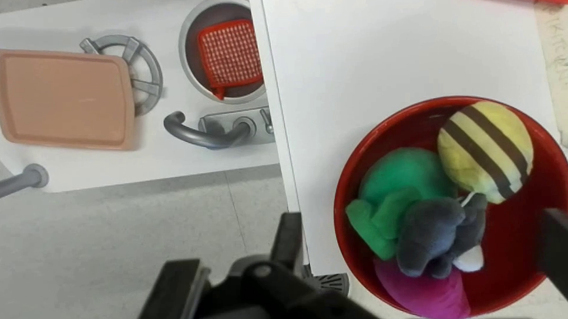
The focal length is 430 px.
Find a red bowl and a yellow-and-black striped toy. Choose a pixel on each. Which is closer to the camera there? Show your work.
Red bowl: pixel (510, 276), depth ≈ 31.5 cm
Yellow-and-black striped toy: pixel (486, 153), depth ≈ 23.5 cm
Compare the depths: 23.5 < 31.5
Closer: yellow-and-black striped toy
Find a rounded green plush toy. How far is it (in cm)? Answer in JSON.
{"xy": [405, 179], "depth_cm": 28.2}
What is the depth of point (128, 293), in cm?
135.8
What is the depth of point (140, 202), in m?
1.274
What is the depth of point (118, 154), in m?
0.745
